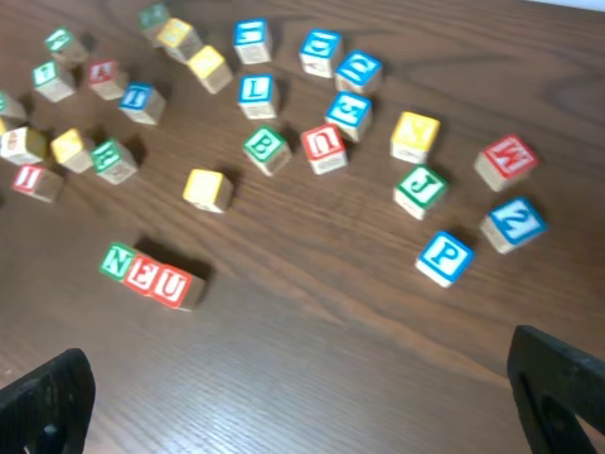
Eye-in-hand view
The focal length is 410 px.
> closest to cam between pixel [497, 421] and pixel [318, 188]?
Pixel [497, 421] is in front.
> How far apart, point to point, are pixel [445, 44] and pixel [318, 188]?
Just about 188 mm.
> From where the camera stands, is pixel [185, 114] or pixel [406, 312] closer?
Pixel [406, 312] is in front.
> Depth reading at pixel [445, 44]?
It's about 397 mm away.
> Looking at this photo, is pixel [589, 87] or pixel [318, 25] farther from where the picture was taken?
That would be pixel [318, 25].
> How much is the distance from pixel [589, 87] to pixel [497, 421]?
Around 289 mm.
> How much is the distance from pixel [185, 114] to pixel [406, 312]?
I get 300 mm.
